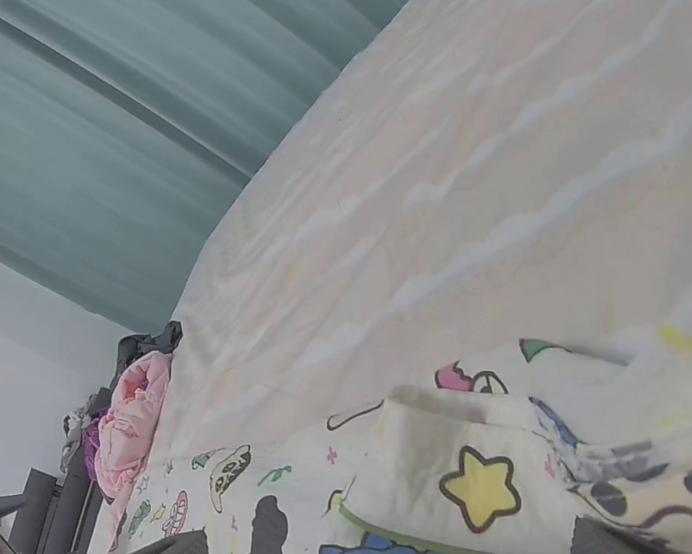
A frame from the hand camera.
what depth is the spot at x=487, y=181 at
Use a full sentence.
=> The spot at x=487, y=181 has a depth from the camera of 19.7 cm.
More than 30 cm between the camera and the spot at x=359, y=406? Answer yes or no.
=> no
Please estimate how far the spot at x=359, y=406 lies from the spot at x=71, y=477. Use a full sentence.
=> The vector from the spot at x=359, y=406 to the spot at x=71, y=477 has a length of 247.1 cm.
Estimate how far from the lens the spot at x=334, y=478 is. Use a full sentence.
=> In this image, the depth of the spot at x=334, y=478 is roughly 15.8 cm.
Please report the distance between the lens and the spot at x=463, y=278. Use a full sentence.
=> The distance from the camera to the spot at x=463, y=278 is 17.2 cm.
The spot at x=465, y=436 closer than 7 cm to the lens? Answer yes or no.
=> no
